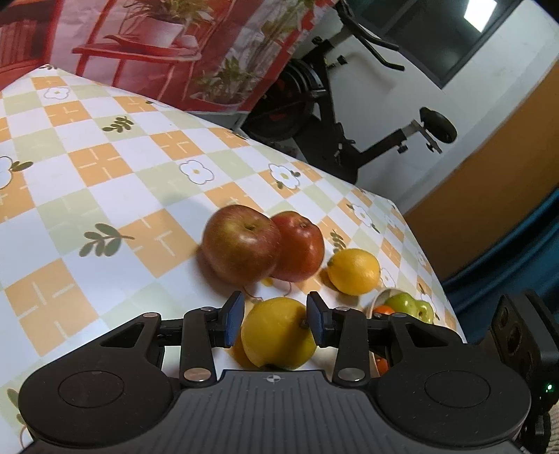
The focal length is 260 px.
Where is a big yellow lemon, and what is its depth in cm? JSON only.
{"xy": [354, 270], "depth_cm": 27.1}
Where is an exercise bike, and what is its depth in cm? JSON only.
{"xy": [282, 114], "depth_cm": 126.9}
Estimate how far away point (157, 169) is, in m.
0.254
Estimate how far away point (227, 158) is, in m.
0.342
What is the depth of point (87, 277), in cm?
15.1
